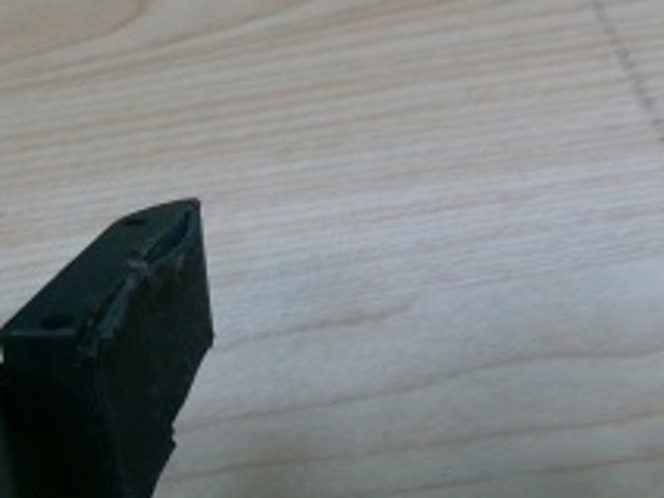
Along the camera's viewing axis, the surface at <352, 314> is 5.1 inches out.
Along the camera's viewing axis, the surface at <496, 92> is 6.1 inches out.
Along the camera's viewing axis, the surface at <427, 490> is 4.4 inches out.
